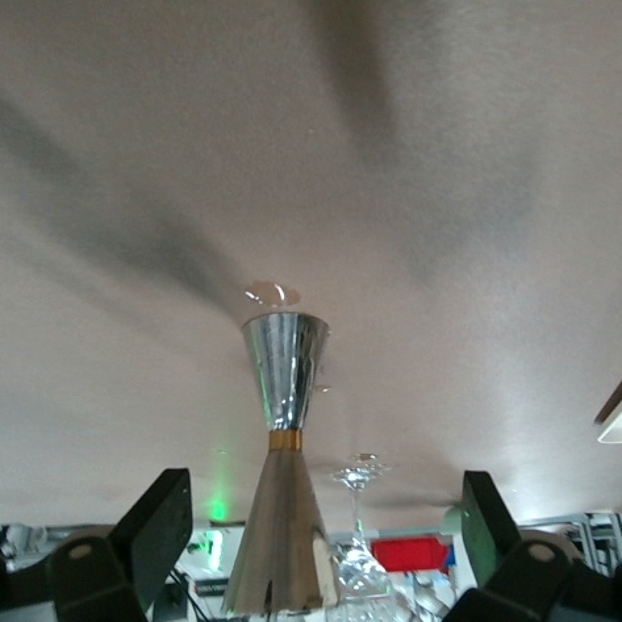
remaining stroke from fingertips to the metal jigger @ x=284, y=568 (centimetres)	1.0
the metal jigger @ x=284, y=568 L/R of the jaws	left
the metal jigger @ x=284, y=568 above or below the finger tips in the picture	below
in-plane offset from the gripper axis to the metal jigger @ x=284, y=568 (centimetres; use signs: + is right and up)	(-1.5, -2.8)
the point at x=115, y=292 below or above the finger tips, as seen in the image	above
